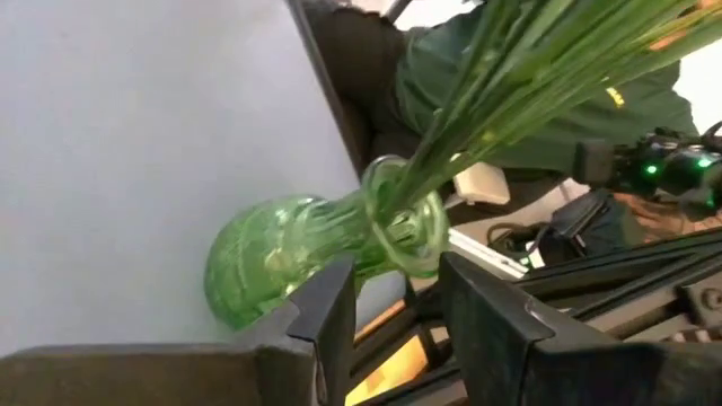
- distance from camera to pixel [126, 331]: 17 centimeters
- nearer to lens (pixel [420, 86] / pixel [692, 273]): Pixel [692, 273]
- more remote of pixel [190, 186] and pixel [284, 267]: Pixel [190, 186]
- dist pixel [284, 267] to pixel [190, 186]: 9 centimeters
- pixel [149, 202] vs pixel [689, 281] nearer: Pixel [689, 281]
